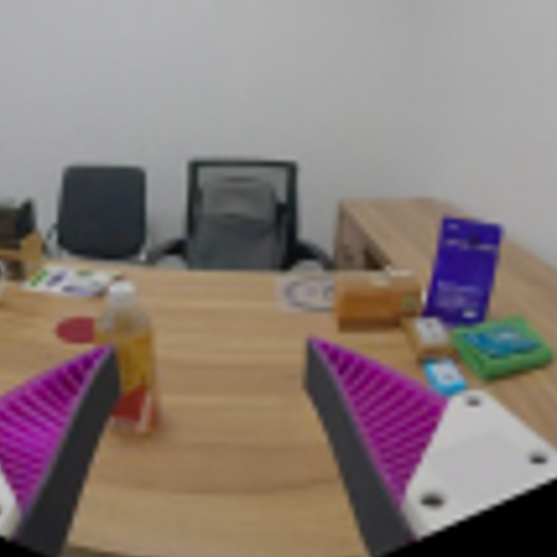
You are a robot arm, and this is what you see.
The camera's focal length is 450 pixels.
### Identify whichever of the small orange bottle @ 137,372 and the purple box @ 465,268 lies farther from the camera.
The purple box.

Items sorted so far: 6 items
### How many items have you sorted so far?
6 items.

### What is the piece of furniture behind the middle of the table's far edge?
It is an office chair with a dark frame and a mesh back.

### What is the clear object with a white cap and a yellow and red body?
It is a plastic bottle.

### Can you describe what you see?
I see my two purple-ribbed gripper fingers over a wooden table with various items on it, with office chairs and a plain pale wall behind.

